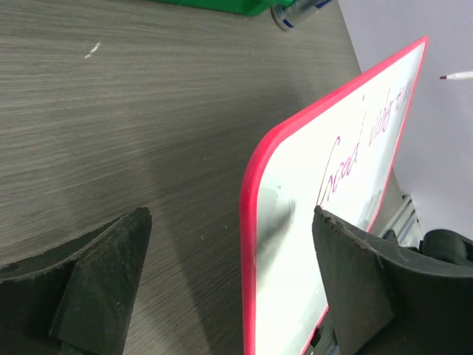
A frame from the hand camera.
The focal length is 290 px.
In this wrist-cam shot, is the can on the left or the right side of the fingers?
Confirmed: right.
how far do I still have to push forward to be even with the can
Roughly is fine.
I'd say 43 cm.
